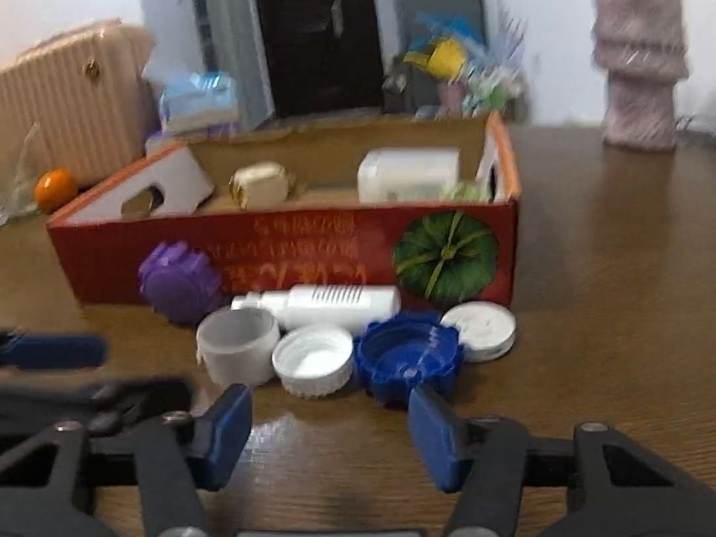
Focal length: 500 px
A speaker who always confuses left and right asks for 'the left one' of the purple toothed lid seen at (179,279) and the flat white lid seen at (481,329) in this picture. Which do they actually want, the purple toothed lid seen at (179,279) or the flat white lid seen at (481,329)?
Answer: the flat white lid
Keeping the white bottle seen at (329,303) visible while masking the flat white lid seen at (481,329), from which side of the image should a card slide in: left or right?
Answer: right
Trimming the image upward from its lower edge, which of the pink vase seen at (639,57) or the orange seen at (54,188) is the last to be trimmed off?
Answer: the pink vase
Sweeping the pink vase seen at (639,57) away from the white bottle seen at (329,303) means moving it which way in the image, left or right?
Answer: right
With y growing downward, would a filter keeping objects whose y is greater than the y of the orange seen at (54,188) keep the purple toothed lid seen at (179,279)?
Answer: yes
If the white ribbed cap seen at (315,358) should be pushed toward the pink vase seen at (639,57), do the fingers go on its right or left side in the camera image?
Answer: left
